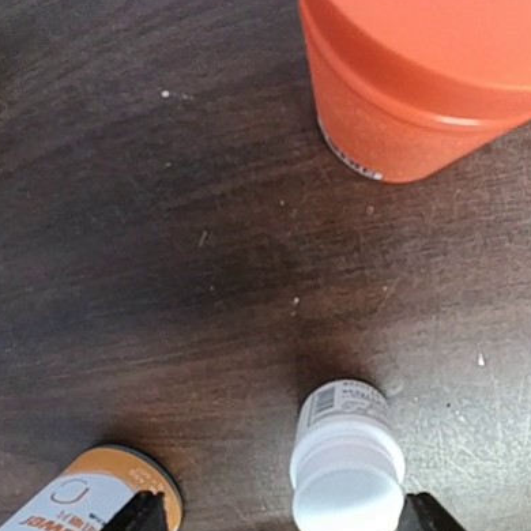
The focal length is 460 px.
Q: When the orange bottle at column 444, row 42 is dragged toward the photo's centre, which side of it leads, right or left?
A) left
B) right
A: A
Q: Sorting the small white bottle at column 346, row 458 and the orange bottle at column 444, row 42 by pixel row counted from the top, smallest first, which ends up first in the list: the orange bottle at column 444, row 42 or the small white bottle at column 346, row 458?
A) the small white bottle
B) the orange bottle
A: B
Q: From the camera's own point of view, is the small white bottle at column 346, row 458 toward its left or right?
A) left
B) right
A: B
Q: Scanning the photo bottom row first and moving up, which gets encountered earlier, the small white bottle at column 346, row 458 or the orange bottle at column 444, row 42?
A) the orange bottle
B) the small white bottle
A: B
